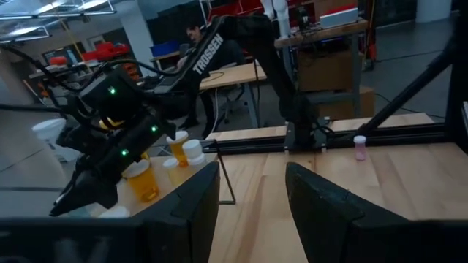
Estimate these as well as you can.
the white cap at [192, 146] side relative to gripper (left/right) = Left.
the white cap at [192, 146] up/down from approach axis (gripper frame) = 11.7 cm down.
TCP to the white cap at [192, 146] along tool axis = 31.0 cm.
